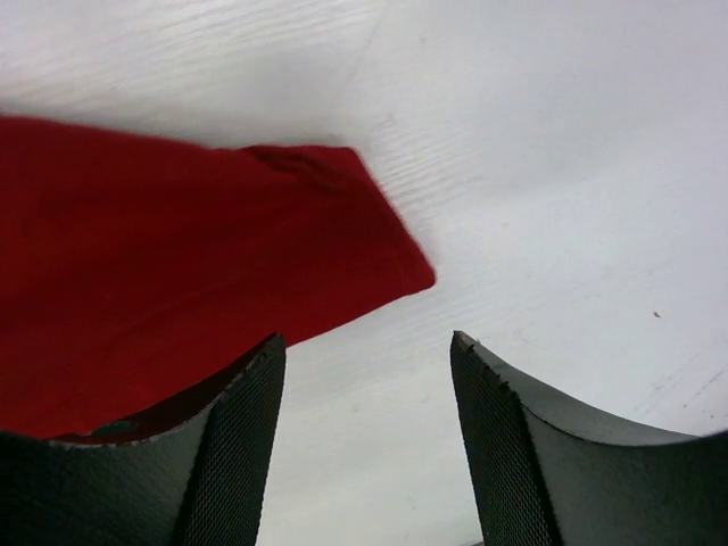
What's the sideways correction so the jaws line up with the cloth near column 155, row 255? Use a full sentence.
The lateral offset of the cloth near column 155, row 255 from the gripper fingertips is 8.7 cm left.
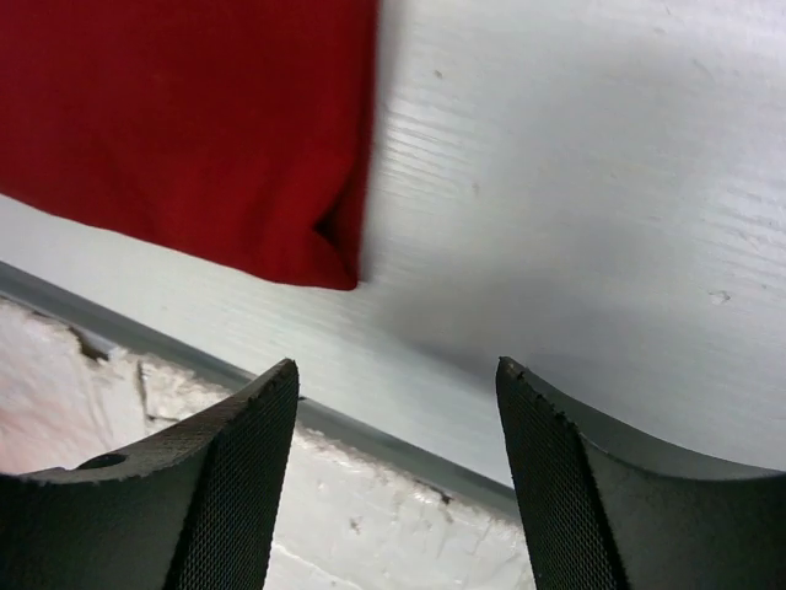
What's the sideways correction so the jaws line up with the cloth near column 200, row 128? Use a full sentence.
The lateral offset of the cloth near column 200, row 128 from the gripper fingertips is 6.0 cm left.
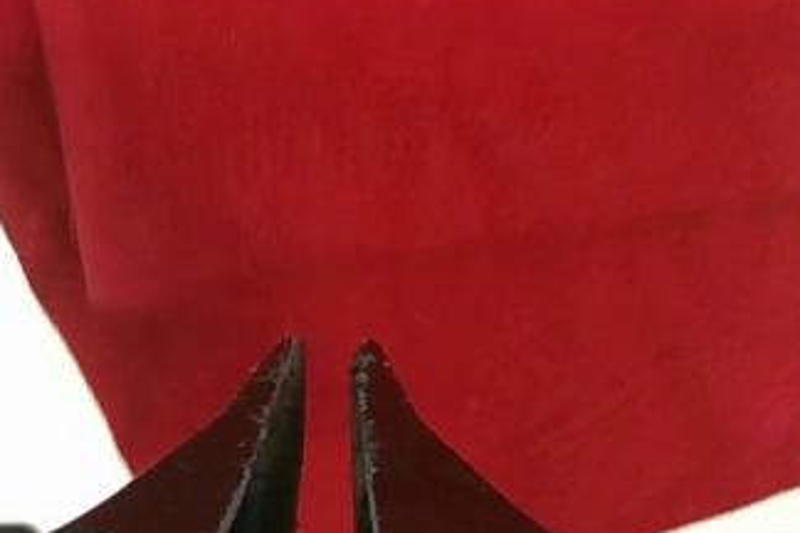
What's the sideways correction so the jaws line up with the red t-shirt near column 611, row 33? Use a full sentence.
The lateral offset of the red t-shirt near column 611, row 33 from the gripper fingertips is 5.1 cm right.
